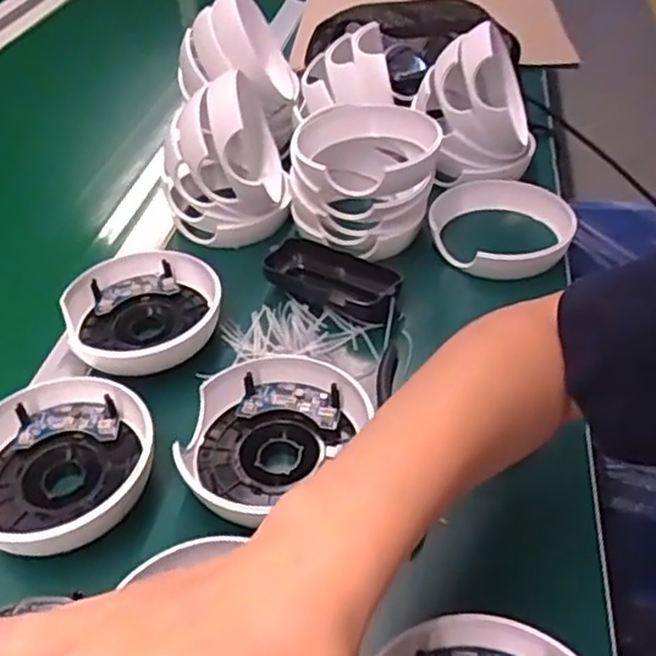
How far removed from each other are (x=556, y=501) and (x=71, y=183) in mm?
958

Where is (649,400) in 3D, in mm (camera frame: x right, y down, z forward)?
(140, 31, 315)

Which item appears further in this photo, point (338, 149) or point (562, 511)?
point (338, 149)

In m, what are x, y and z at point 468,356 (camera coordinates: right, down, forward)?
(0.067, 0.013, 0.341)

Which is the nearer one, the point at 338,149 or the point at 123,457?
the point at 123,457

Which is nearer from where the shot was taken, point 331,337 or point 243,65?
point 331,337

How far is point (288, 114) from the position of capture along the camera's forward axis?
695 millimetres

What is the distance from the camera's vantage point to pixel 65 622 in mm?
208

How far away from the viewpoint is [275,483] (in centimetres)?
42.1

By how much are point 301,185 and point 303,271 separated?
0.07m

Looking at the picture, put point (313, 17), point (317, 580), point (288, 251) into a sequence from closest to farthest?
point (317, 580) < point (288, 251) < point (313, 17)

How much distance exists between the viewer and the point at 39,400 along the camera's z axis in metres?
0.46

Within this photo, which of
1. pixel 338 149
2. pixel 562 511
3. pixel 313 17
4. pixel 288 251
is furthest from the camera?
pixel 313 17

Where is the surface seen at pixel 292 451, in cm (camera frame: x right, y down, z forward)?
(-2.3, 7.8, 45.3)

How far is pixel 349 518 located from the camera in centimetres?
24.4

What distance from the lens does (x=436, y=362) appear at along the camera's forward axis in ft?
1.12

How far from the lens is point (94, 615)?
8.32 inches

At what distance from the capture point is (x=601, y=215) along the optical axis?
3.162ft

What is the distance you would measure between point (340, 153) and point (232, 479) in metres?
0.35

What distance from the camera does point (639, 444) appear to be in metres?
0.33

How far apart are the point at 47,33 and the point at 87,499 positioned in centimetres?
96.7

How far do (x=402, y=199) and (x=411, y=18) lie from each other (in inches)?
15.32

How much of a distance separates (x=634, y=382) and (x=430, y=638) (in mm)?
149
